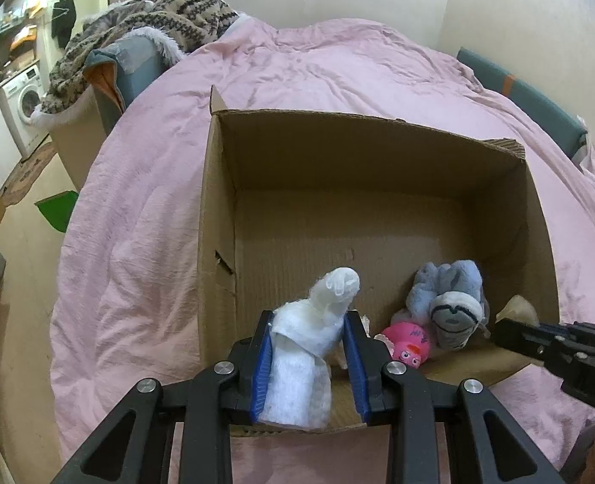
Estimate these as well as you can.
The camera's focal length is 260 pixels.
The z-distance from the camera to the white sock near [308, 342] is 3.9 in.
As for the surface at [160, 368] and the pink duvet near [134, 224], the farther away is the pink duvet near [134, 224].
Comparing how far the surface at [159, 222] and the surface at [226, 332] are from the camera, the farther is the surface at [159, 222].
